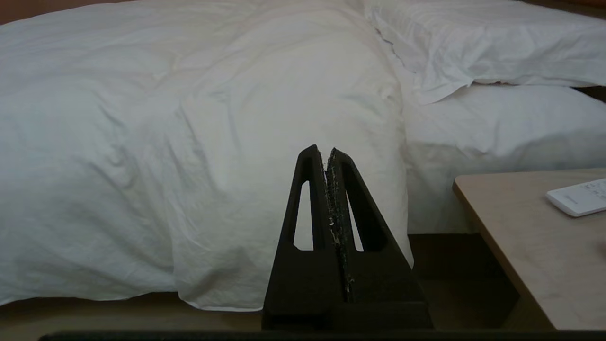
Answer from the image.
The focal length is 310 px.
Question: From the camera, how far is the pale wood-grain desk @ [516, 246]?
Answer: 40.1 cm

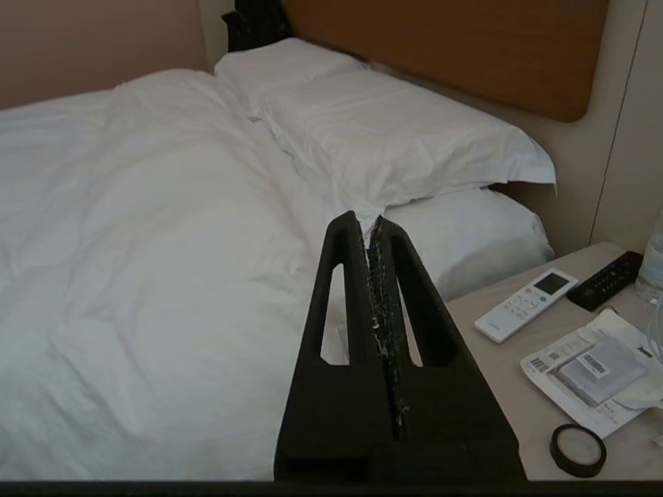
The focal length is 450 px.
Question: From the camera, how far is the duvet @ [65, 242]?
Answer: 82.7 cm

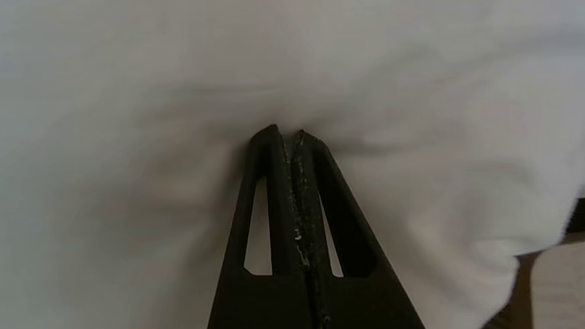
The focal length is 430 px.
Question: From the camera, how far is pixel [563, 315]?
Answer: 28.4 cm

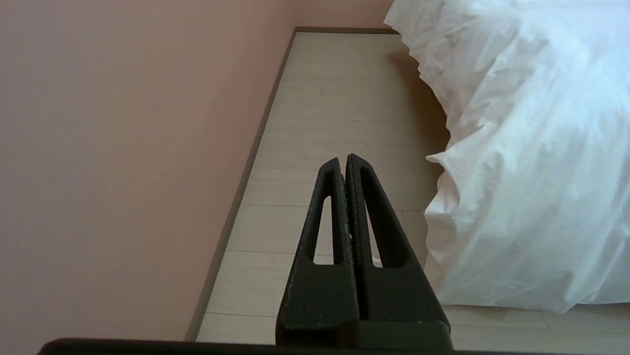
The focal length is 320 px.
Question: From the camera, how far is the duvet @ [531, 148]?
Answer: 52.2 cm

